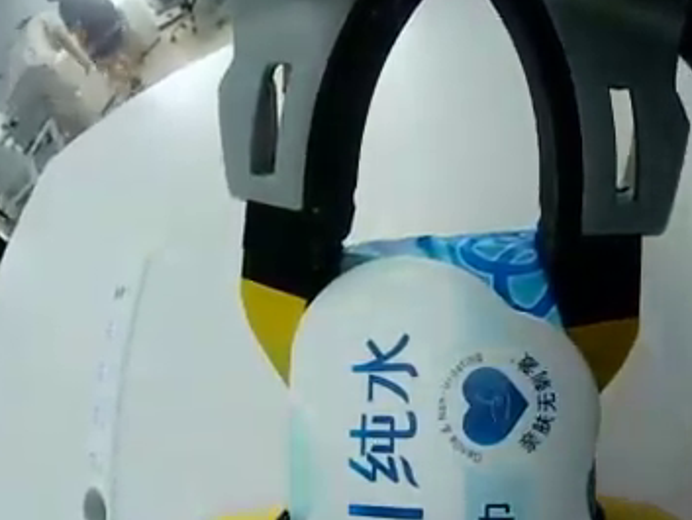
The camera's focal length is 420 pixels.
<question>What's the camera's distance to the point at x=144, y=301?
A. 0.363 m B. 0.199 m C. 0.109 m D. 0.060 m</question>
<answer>A</answer>
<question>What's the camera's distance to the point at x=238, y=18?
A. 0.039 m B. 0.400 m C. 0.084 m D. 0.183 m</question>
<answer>C</answer>
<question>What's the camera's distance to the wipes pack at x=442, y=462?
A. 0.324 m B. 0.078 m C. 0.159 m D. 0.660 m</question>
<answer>B</answer>
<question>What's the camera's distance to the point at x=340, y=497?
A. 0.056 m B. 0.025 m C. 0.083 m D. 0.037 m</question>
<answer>C</answer>
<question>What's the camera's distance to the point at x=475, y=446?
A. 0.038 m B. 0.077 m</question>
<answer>B</answer>
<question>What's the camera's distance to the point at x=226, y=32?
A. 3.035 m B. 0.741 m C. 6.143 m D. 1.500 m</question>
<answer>A</answer>
